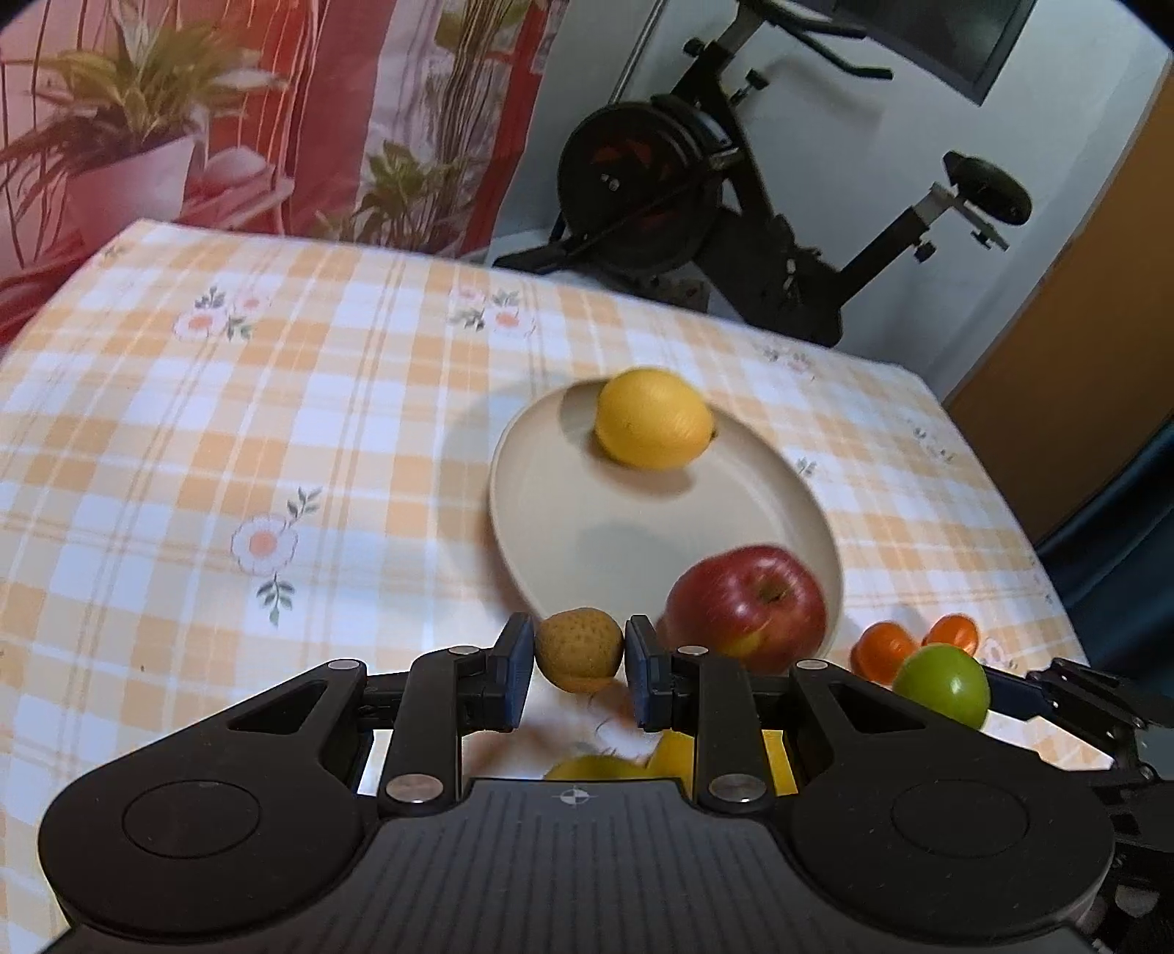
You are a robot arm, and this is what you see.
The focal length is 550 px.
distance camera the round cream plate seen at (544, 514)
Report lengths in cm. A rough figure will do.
The round cream plate seen at (544, 514) sits about 27 centimeters away.
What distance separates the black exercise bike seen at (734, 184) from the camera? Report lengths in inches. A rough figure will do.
It's 43 inches away.
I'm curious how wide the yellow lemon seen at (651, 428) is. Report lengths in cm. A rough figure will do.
It's about 7 centimeters across.
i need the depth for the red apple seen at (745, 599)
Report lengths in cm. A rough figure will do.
About 20 centimeters.
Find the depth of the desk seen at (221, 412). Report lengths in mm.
Its depth is about 247 millimeters.
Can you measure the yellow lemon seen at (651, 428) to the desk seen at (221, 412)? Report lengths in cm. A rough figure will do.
approx 23 centimeters
